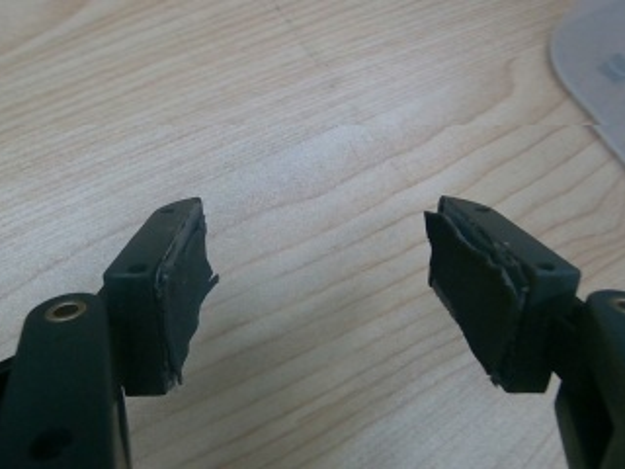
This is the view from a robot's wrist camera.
Prompt: How far is the point at 61,28 from the point at 280,212 (cm)? Use a full sentence.
Response: The vector from the point at 61,28 to the point at 280,212 has a length of 10.6cm.

Prompt: Give the 3D distance separating the point at 291,276 and the point at 247,90. Measure in cm. Use a full sentence.
Response: As the crow flies, the point at 291,276 to the point at 247,90 is 6.9cm.

Prompt: I'm checking: the point at 291,276 further than 20cm from the camera?
Response: nope

Prompt: quick check: the point at 545,288 or the point at 272,120 closer to cam? Use a full sentence.
Response: Of the two, the point at 545,288 and the point at 272,120, the one nearest the camera is the point at 545,288.

Prompt: depth check: the point at 61,28 beyond the point at 112,278?
Response: yep

